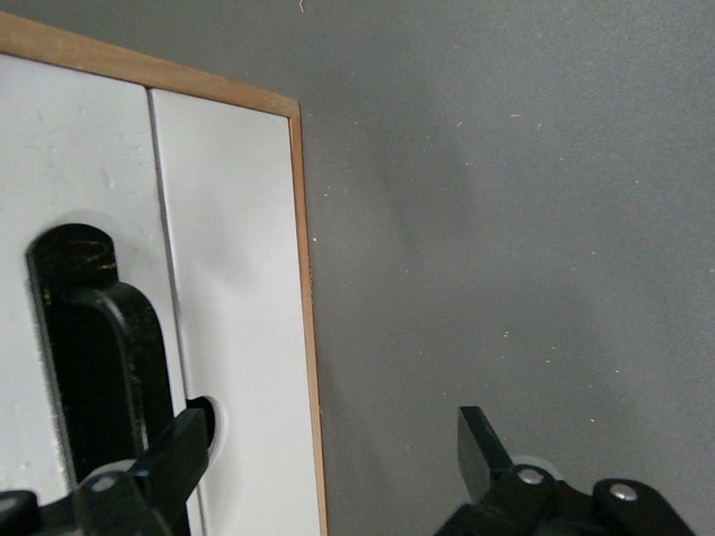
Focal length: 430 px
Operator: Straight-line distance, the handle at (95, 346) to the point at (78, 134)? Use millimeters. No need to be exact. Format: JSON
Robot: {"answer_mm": 75}
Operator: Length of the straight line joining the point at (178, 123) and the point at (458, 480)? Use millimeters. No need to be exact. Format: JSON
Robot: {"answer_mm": 264}
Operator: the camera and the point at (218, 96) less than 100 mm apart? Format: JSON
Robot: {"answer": false}
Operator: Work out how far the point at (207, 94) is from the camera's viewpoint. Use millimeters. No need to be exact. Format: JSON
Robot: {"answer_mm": 206}
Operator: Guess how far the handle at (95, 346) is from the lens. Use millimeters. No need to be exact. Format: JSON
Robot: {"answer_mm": 144}
